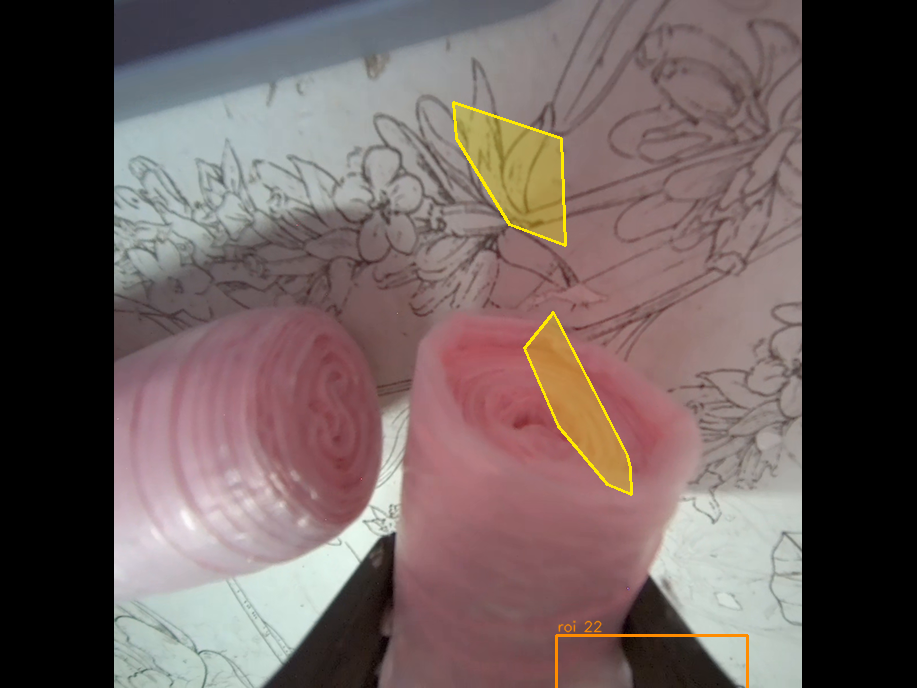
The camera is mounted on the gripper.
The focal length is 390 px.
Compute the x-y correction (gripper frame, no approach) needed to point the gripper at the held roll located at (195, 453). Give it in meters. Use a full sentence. To face the held roll located at (195, 453) head-on, the hand should translate 0.050 m left and 0.044 m up.
